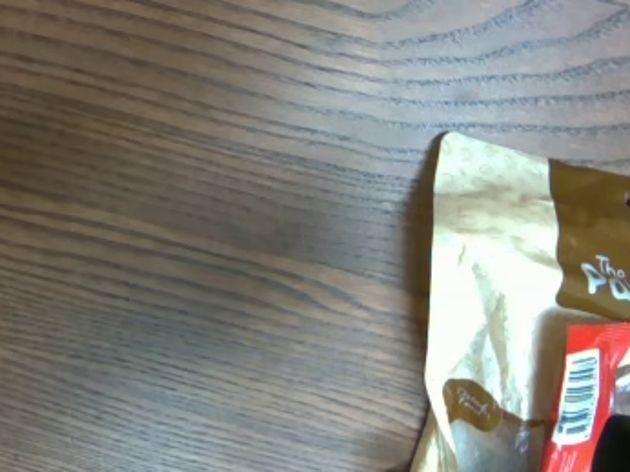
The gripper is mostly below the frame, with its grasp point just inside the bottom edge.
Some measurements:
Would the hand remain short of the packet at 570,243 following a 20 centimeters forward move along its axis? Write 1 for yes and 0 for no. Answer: 0
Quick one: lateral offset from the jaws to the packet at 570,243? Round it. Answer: 11 centimeters to the right.
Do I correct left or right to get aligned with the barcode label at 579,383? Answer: Right.
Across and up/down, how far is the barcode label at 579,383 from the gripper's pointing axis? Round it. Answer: 11 centimeters to the right, 6 centimeters down.
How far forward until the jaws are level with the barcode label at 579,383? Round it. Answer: ~9 centimeters.
